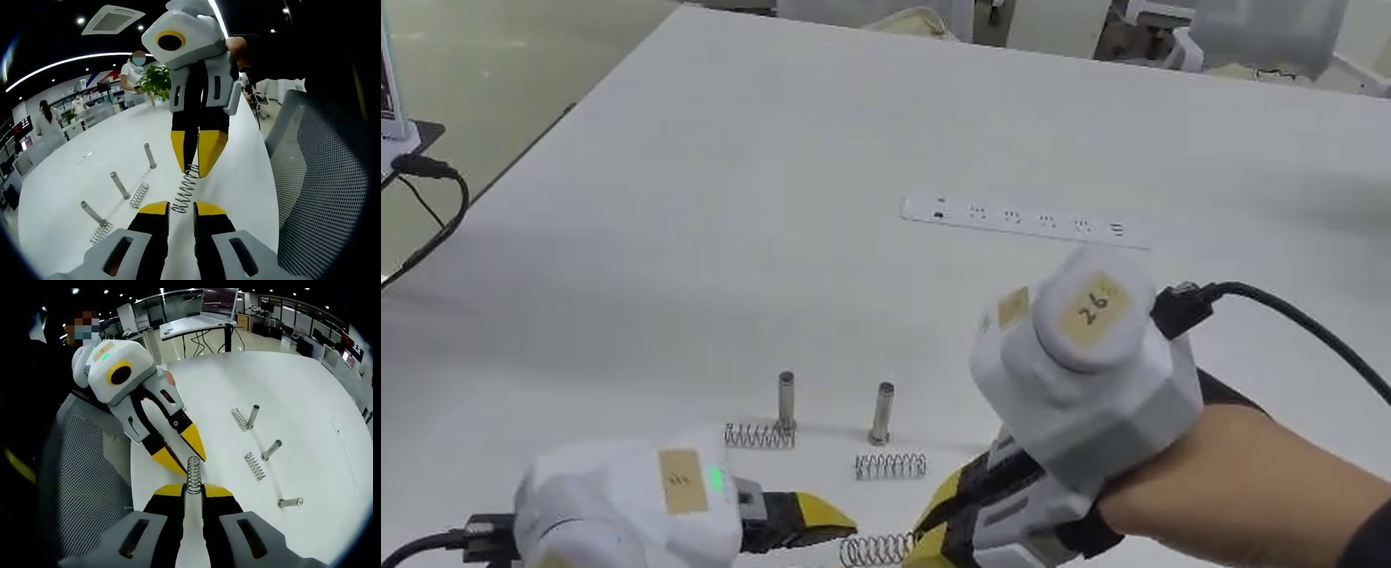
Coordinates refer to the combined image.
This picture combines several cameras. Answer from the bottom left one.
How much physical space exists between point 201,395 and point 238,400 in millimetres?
91

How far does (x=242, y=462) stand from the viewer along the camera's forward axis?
197mm

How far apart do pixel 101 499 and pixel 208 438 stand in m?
0.237

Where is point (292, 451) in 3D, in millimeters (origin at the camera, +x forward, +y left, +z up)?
(185, -204, -42)

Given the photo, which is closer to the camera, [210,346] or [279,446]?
[279,446]

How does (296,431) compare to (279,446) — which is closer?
(279,446)

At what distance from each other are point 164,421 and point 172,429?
0.101 ft

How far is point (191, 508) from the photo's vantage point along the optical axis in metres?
0.168

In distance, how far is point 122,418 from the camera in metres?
0.136

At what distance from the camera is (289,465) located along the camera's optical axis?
0.568ft

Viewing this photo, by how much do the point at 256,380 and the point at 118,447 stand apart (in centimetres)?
41.4

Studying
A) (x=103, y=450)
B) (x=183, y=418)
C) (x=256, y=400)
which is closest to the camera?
(x=183, y=418)

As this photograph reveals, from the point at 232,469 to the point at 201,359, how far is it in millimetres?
404

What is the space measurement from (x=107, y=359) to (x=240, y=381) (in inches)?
13.02

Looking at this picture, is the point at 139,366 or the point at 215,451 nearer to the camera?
the point at 139,366

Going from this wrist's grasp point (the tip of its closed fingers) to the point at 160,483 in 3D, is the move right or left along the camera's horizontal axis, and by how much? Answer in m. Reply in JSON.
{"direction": "left", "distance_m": 0.057}

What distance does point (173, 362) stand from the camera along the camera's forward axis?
433 mm

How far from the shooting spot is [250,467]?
189mm

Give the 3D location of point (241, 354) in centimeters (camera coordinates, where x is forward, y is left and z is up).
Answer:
(41.4, -21.1, 31.7)

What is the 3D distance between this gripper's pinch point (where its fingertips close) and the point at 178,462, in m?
0.037

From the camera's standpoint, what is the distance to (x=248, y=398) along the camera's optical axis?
273 millimetres

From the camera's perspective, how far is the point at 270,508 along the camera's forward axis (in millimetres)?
142

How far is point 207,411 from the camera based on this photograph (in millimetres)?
269

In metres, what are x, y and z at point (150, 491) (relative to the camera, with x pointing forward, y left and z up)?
(0.191, 0.071, -0.107)

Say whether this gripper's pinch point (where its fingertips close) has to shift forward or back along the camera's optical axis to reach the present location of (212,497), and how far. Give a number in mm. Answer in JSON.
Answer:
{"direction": "back", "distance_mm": 44}

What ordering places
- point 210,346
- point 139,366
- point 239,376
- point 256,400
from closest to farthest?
point 139,366 → point 256,400 → point 239,376 → point 210,346

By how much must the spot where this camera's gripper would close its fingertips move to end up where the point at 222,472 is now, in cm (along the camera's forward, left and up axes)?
(6.7, -4.8, -0.9)
